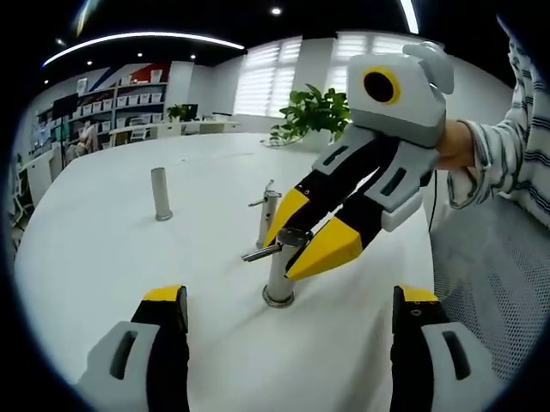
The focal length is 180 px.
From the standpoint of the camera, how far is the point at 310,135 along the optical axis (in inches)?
32.10

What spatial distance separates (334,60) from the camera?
6.566 ft

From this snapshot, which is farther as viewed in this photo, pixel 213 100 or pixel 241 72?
pixel 213 100

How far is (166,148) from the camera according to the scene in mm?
554

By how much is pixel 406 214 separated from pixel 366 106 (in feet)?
0.268

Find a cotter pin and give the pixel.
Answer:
[259, 252]

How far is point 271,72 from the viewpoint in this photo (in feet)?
9.081

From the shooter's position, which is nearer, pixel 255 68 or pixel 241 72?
pixel 255 68

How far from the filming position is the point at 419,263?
0.202m

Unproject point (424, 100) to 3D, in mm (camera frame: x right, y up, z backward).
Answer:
(82, 65, -71)

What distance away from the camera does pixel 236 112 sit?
3.574 m

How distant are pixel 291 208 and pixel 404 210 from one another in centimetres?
7.3

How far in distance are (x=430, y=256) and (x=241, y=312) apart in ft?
0.935

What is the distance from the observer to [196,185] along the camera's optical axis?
0.299 m

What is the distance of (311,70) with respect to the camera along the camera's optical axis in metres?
2.284

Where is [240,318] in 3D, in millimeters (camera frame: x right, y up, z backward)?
(-34, -80, -113)

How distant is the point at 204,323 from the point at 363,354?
119 mm

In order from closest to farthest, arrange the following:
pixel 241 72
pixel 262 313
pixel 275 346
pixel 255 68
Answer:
pixel 275 346, pixel 262 313, pixel 255 68, pixel 241 72

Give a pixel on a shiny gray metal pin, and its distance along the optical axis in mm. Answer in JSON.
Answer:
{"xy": [279, 275], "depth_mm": 115}
